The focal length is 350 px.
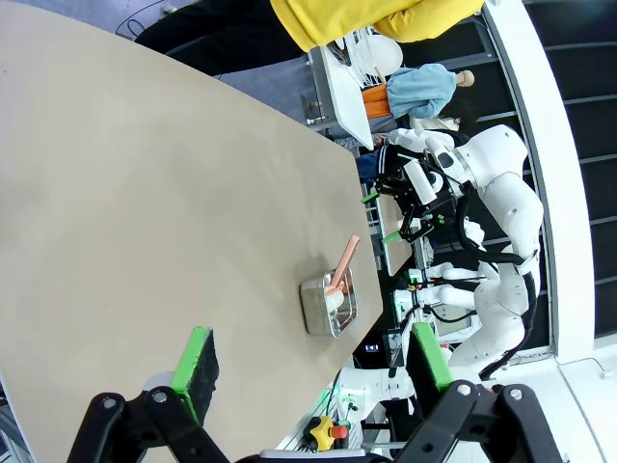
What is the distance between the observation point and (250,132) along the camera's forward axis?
0.589 metres

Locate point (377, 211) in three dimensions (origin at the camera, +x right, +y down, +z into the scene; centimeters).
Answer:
(43.2, -15.6, 214.3)

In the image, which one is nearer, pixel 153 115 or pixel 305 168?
pixel 153 115

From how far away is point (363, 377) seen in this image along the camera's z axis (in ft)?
3.588

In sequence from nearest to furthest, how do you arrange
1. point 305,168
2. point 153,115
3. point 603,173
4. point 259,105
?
point 153,115 → point 259,105 → point 305,168 → point 603,173

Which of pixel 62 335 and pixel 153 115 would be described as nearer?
pixel 62 335

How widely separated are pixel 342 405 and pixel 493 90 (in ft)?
14.499

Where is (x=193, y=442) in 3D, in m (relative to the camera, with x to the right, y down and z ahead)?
(-0.032, 0.057, 0.082)

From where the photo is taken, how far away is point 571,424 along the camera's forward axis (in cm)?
240.1

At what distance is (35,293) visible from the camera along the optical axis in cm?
22.0

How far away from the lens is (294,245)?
677 mm

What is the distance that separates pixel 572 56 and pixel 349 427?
487.6cm

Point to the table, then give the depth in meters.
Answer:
(146, 193), 0.356 meters

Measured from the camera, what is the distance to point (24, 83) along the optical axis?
0.218 metres

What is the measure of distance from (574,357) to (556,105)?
3216mm

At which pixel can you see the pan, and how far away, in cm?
(313, 313), 63.7 cm

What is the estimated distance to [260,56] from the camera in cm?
97.6

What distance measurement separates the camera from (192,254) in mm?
411

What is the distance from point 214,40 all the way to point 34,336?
1.015 m
